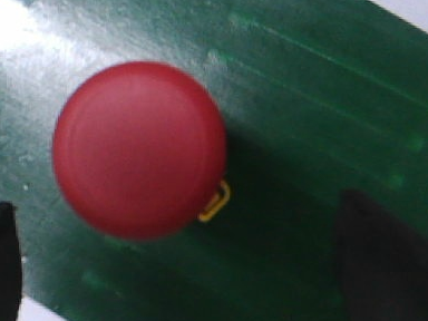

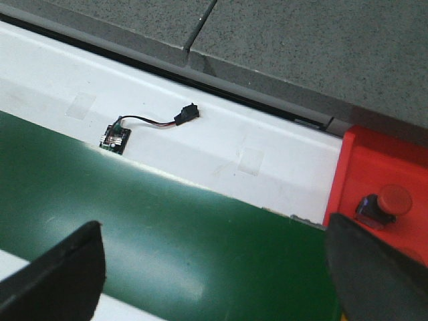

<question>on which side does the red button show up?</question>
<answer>right</answer>
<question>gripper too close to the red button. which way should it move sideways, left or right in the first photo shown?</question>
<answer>right</answer>
